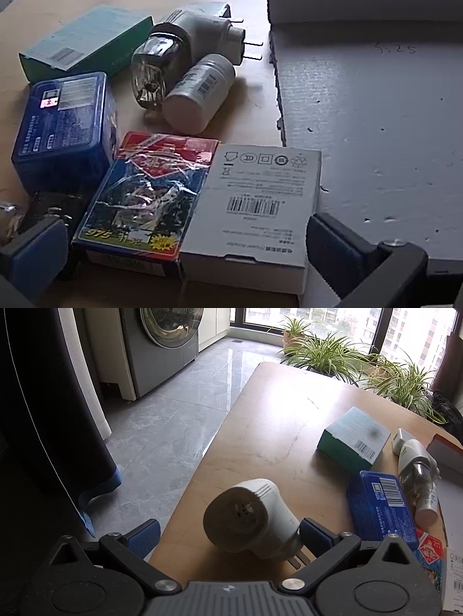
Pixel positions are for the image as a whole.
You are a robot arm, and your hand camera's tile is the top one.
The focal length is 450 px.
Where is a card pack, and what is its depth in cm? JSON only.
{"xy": [147, 198], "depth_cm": 23.3}
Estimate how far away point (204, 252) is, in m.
0.19
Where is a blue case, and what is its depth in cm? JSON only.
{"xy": [63, 131], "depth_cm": 26.5}
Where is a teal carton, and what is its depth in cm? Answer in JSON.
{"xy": [87, 42], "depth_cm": 35.8}
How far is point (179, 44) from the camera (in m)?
0.31
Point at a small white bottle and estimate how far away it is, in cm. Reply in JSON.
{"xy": [200, 90], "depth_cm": 28.5}
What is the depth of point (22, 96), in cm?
36.6
